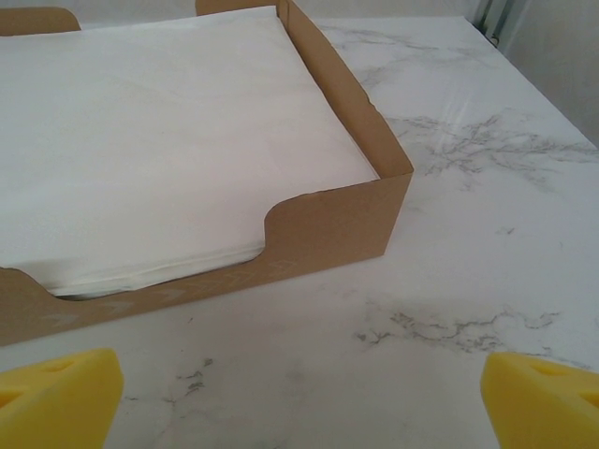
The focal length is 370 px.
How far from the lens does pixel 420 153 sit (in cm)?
24.5

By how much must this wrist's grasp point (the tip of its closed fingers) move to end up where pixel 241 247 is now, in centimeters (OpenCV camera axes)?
(-2.4, -2.7, 5.8)

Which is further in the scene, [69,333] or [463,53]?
[463,53]

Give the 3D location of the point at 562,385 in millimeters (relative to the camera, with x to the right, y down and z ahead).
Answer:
(51, 31, 71)

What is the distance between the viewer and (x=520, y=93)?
11.79 inches

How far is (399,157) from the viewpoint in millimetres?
156

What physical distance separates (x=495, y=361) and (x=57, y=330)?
0.163m

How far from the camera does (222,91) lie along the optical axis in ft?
0.656

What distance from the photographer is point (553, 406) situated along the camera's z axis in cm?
6.9

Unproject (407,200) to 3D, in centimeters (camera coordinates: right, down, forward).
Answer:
(6.3, -1.6, 21.6)

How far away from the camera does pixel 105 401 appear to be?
8.8 cm

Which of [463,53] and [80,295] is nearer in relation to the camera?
[80,295]

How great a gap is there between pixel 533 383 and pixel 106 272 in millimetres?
138

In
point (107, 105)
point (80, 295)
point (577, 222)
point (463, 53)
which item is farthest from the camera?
point (463, 53)

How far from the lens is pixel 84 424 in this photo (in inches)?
3.14

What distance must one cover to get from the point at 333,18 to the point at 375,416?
0.397m

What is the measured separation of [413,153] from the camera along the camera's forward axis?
0.802 ft

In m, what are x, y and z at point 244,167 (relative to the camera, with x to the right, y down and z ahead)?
(-0.025, -0.027, 0.169)

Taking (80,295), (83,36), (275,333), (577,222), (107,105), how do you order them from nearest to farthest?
(80,295), (275,333), (107,105), (577,222), (83,36)

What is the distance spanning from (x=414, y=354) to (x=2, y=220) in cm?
17.3

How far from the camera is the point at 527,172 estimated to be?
23.7 cm

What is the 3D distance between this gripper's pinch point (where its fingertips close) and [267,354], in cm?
6.7

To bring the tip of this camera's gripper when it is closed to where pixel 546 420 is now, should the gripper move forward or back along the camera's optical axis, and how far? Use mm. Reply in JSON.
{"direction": "back", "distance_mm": 22}

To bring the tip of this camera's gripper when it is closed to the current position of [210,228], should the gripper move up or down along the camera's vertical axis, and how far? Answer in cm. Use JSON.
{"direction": "up", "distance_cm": 3.5}

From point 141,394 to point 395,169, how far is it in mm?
138

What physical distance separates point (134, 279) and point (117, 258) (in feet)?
0.033
